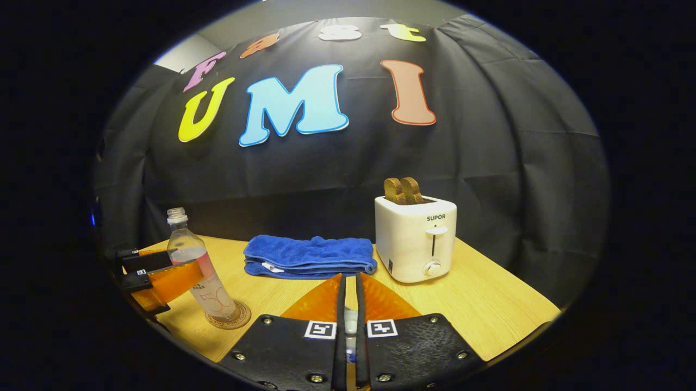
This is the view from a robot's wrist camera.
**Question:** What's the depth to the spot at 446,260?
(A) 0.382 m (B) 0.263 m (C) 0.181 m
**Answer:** (B) 0.263 m

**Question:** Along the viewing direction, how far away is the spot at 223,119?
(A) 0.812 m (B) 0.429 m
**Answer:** (B) 0.429 m

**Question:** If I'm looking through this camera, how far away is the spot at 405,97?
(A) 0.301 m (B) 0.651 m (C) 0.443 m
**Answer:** (C) 0.443 m

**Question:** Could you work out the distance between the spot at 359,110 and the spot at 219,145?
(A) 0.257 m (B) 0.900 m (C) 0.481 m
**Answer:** (C) 0.481 m

